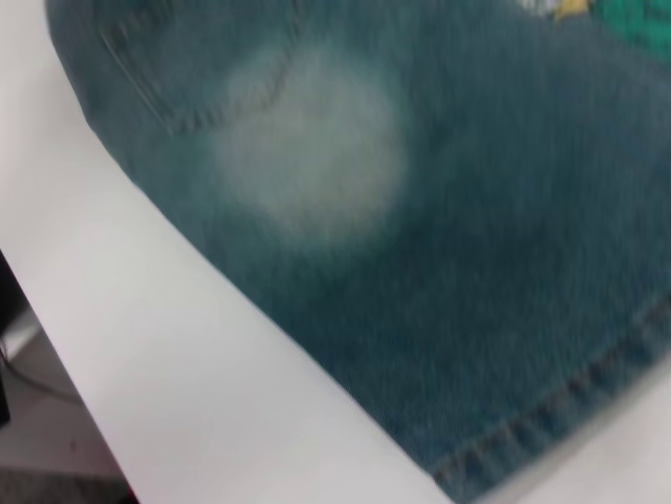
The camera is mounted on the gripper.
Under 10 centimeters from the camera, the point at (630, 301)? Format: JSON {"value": false}
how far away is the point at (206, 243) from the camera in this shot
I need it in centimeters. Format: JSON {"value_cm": 36}
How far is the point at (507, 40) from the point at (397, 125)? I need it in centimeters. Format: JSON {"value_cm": 7}
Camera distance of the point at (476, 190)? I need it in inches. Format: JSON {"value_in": 12}
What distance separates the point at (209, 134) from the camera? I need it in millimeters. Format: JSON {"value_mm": 390}
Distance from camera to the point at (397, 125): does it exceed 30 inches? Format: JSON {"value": false}
